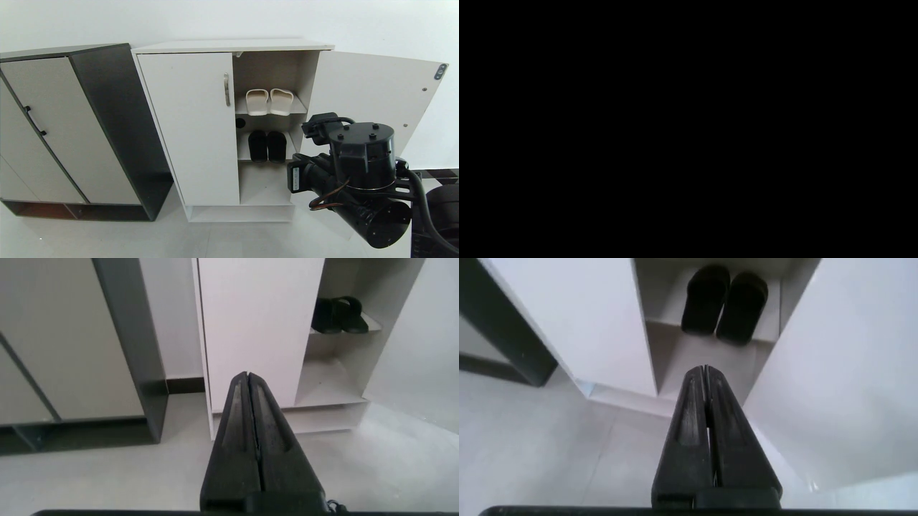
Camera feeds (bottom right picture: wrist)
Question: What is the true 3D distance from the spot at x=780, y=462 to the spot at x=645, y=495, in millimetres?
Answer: 383

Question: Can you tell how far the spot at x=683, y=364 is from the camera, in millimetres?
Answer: 669

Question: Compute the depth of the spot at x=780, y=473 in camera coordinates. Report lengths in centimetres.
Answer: 64.6

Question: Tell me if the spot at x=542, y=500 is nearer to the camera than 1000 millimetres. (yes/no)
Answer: yes

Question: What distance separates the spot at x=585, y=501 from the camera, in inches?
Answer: 24.6

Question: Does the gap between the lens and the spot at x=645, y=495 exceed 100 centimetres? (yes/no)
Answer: no

